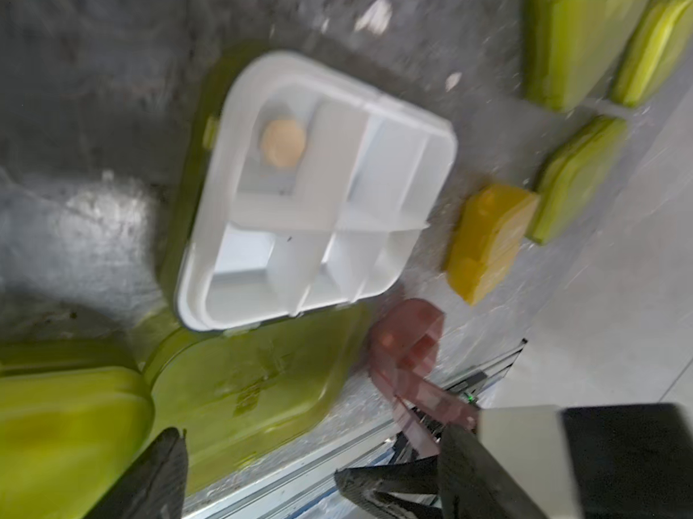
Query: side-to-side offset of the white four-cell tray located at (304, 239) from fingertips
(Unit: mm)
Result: 2 mm left
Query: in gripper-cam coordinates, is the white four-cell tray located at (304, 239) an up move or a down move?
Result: Up
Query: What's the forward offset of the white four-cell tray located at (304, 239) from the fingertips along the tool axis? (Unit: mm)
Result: 26 mm
